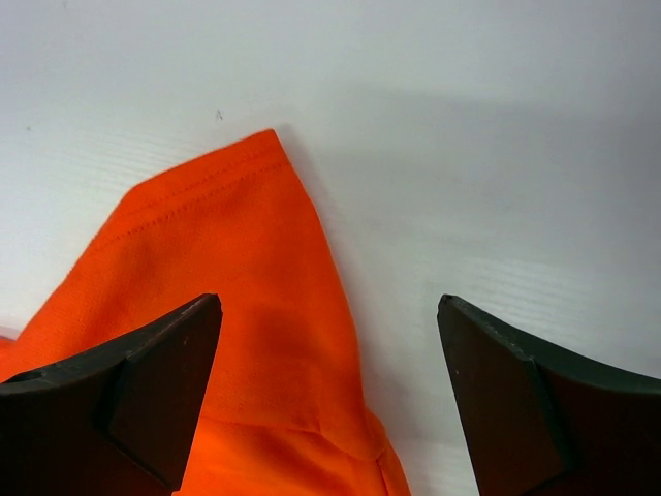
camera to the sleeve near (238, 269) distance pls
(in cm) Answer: 18 cm
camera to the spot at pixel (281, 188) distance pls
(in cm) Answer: 17 cm
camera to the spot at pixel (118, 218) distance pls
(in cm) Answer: 17 cm
